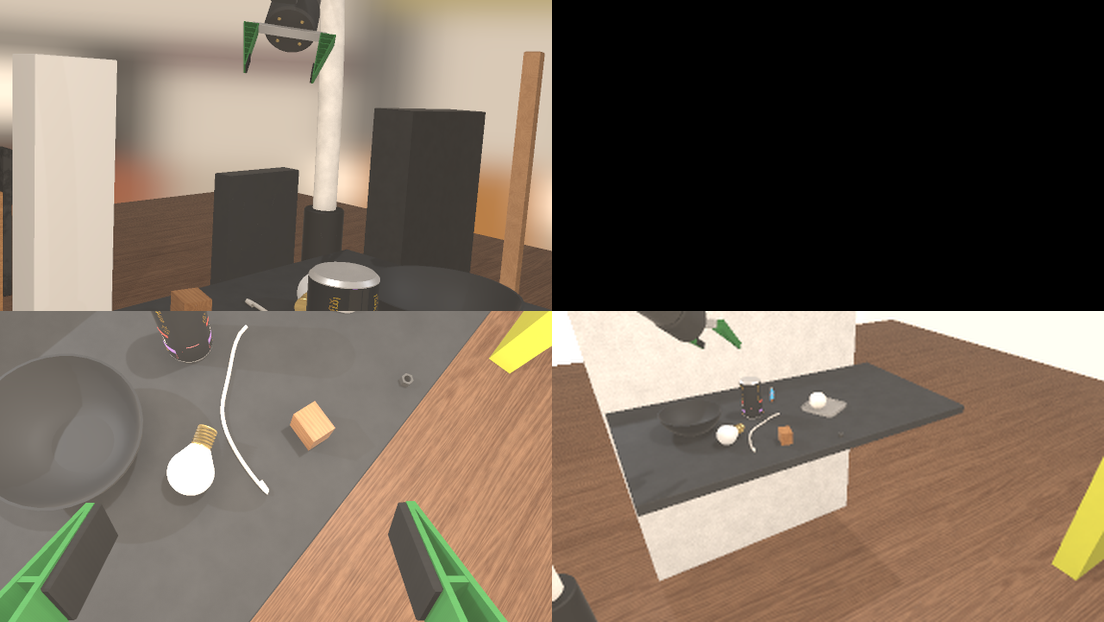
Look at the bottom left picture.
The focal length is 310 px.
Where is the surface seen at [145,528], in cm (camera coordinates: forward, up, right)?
(38.5, -7.7, -15.9)

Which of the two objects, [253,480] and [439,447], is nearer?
[253,480]

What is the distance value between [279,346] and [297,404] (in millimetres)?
94

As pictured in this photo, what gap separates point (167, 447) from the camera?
0.411 metres

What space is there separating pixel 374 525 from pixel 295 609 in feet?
1.562

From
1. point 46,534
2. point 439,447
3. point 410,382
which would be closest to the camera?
point 46,534

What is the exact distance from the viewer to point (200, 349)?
42.2cm

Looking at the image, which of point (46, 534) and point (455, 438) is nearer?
point (46, 534)

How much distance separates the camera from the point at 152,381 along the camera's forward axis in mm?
432

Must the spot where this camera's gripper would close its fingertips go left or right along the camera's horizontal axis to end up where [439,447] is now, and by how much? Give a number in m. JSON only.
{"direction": "right", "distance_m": 0.773}

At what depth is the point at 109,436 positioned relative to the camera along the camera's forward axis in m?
0.405

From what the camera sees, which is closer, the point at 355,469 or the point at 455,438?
the point at 355,469

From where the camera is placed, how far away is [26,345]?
1.413 feet

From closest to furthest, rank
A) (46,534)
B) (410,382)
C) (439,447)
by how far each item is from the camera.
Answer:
(46,534) → (410,382) → (439,447)

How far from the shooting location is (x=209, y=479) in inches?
14.42

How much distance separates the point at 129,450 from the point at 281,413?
0.203m

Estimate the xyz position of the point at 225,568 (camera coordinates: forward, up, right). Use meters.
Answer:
(0.380, -0.124, -0.061)

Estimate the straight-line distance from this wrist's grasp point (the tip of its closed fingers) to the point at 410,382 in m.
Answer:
0.431

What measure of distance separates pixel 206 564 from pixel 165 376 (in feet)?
0.852

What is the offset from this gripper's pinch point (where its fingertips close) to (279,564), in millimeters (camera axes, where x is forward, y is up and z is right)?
(289, -106, 12)

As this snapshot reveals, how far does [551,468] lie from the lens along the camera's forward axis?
148.4 centimetres

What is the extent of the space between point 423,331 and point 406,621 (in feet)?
3.876

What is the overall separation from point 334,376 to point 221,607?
34.2 cm

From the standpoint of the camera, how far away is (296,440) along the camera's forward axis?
42.8cm

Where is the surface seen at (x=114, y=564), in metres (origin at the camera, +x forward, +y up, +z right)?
(0.372, -0.116, -0.192)

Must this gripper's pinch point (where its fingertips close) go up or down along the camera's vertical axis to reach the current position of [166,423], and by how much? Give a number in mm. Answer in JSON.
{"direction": "up", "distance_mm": 73}

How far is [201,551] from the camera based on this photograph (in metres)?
0.383
